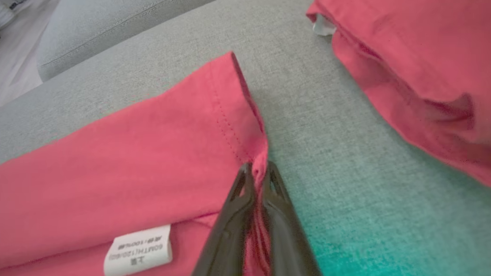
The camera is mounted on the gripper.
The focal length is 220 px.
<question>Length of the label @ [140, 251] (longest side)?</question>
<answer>It's 3.0 cm long.</answer>
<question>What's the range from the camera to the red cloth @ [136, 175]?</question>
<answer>11.2 cm or so.</answer>
